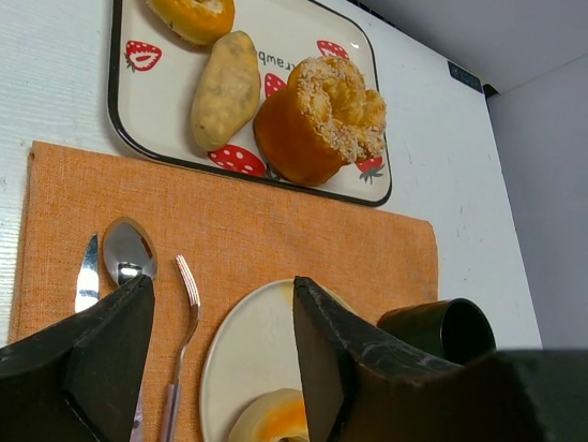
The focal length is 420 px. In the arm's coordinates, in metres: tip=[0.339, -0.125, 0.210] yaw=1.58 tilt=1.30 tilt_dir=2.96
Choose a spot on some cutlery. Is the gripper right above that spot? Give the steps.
Cutlery: at (165, 440)
Where the gripper would land: (82, 337)
Offset right in the image ~ 0.066 m
Offset up in the image ~ -0.070 m
Image right, in the arm's axes = (cos(yaw), sin(yaw)) = (cos(1.58), sin(1.58)) = (-0.009, 1.000)
Image up, in the arm's axes = (-sin(yaw), cos(yaw)) = (-1.000, -0.009)
Move = offset right * image right + offset up * image up = 0.066 * (-0.009, 1.000) + (-0.070) * (-1.000, -0.009) = (0.069, 0.067) m
New position = tip + move = (0.339, -0.125) + (0.069, 0.067) = (0.408, -0.058) m
Distance to move = sqrt(0.069**2 + 0.067**2) = 0.096 m
Lined up (within 0.02 m)? 0.096 >= 0.02, so no
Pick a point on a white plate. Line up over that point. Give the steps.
White plate: at (251, 362)
Where the gripper would land: (82, 337)
Offset right in the image ~ 0.141 m
Offset up in the image ~ -0.011 m
Image right, in the arm's axes = (cos(yaw), sin(yaw)) = (cos(1.58), sin(1.58)) = (-0.009, 1.000)
Image up, in the arm's axes = (-sin(yaw), cos(yaw)) = (-1.000, -0.009)
Move = offset right * image right + offset up * image up = 0.141 * (-0.009, 1.000) + (-0.011) * (-1.000, -0.009) = (0.010, 0.141) m
New position = tip + move = (0.339, -0.125) + (0.010, 0.141) = (0.349, 0.016) m
Distance to move = sqrt(0.010**2 + 0.141**2) = 0.141 m
Lined up already (within 0.02 m)? 0.141 >= 0.02, so no
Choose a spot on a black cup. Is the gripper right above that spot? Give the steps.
Black cup: at (451, 329)
Where the gripper would land: (82, 337)
Offset right in the image ~ 0.358 m
Offset up in the image ~ 0.026 m
Image right, in the arm's axes = (cos(yaw), sin(yaw)) = (cos(1.58), sin(1.58)) = (-0.009, 1.000)
Image up, in the arm's axes = (-sin(yaw), cos(yaw)) = (-1.000, -0.009)
Move = offset right * image right + offset up * image up = 0.358 * (-0.009, 1.000) + 0.026 * (-1.000, -0.009) = (-0.029, 0.358) m
New position = tip + move = (0.339, -0.125) + (-0.029, 0.358) = (0.310, 0.233) m
Distance to move = sqrt((-0.029)**2 + 0.358**2) = 0.359 m
Lined up (within 0.02 m)? 0.359 >= 0.02, so no
